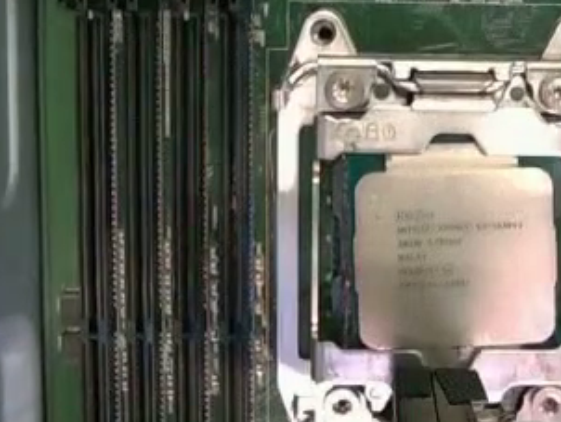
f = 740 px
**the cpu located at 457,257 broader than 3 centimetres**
yes

